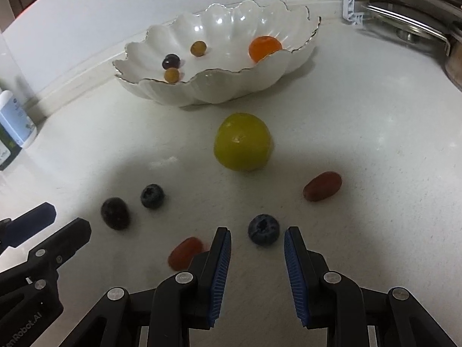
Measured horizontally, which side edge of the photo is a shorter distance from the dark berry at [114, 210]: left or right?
Left.

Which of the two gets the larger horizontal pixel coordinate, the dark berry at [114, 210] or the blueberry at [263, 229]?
The blueberry.

